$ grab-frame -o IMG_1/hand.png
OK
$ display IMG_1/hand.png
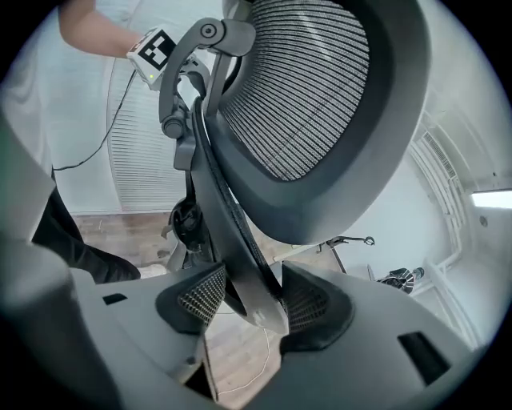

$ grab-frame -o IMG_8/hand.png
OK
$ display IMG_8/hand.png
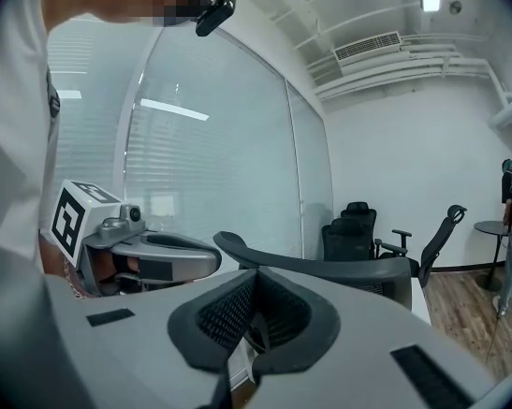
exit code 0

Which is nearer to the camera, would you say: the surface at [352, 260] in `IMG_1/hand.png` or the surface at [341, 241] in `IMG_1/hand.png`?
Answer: the surface at [341, 241] in `IMG_1/hand.png`
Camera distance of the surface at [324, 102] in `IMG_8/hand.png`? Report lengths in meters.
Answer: 1.93 m
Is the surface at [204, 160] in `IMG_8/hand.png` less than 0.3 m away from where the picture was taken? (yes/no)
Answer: no
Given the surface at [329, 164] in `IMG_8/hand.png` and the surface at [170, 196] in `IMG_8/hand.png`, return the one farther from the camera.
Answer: the surface at [329, 164] in `IMG_8/hand.png`
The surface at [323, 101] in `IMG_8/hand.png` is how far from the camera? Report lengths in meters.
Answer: 1.94 m
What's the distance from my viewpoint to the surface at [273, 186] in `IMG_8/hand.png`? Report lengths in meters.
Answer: 0.88 m
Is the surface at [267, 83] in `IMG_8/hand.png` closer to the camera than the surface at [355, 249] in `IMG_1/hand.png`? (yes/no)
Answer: yes
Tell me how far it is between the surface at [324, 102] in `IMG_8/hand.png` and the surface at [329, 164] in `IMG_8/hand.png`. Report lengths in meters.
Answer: 1.15 m
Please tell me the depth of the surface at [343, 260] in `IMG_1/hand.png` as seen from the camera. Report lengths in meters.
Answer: 2.38 m
